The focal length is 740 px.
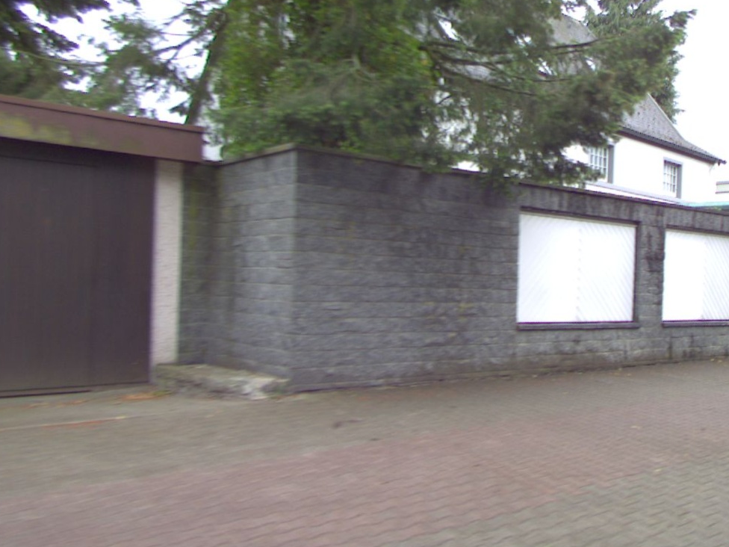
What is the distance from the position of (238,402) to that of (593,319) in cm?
525

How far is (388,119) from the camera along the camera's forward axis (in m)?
7.44

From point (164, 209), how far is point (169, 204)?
8 centimetres

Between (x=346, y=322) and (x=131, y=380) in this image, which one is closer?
(x=346, y=322)

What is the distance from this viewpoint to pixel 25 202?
800cm

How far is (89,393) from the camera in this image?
27.0 feet

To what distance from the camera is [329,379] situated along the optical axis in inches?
304

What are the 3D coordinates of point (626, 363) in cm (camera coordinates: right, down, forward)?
(373, 123, 1012)

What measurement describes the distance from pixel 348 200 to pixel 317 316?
1196mm

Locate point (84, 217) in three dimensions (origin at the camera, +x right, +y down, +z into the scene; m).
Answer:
(-2.85, -0.56, 8.27)

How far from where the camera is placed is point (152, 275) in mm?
8695

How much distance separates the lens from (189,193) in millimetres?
8867

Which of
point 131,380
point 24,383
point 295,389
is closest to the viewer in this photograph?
point 295,389

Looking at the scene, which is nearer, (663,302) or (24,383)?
(24,383)

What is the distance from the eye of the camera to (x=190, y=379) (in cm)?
787

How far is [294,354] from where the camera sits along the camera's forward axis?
753cm

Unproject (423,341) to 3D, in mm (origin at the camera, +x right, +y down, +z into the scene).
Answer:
(669, 734, 8302)

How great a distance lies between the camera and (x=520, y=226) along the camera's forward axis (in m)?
9.25

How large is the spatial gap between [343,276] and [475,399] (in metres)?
1.82

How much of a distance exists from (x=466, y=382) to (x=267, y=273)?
8.34 ft

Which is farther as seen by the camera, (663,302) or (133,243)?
(663,302)

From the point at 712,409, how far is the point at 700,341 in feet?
13.6

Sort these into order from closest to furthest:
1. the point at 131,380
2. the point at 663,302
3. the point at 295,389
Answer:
the point at 295,389 → the point at 131,380 → the point at 663,302
